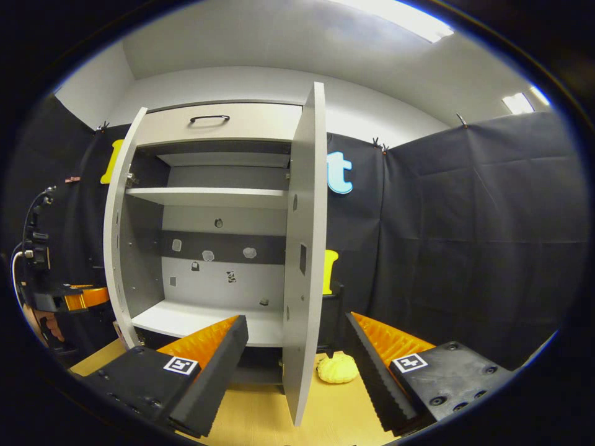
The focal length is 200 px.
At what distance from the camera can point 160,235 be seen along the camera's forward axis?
64.3 cm

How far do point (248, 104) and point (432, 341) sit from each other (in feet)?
4.194

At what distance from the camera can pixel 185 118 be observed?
42.9cm

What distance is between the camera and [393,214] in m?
1.052

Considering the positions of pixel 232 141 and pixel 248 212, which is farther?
pixel 248 212

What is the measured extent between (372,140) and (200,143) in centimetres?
122.0

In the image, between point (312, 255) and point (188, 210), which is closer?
point (312, 255)

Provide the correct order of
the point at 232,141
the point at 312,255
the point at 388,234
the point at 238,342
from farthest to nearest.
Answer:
the point at 388,234 → the point at 232,141 → the point at 312,255 → the point at 238,342

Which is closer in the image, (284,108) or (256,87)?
(284,108)

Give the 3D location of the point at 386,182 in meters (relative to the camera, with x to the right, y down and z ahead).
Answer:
(0.570, -0.297, 1.166)

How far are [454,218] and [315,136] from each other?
0.841 metres

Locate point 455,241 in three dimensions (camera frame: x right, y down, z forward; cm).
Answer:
(69.6, 8.9, 67.3)

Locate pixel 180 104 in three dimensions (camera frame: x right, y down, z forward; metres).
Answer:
(-0.358, -0.419, 0.428)

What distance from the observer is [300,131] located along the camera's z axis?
0.336 meters

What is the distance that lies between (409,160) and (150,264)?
142.9cm

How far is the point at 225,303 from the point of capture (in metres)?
0.692

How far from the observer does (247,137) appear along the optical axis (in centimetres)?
46.7

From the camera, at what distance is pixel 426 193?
2.892 ft

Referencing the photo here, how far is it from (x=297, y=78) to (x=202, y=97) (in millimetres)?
821

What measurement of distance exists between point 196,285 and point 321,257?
66.5cm

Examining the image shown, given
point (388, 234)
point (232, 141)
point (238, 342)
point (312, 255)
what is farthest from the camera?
point (388, 234)

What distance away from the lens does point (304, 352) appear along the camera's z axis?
0.204 meters

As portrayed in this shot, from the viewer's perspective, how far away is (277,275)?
0.749 m
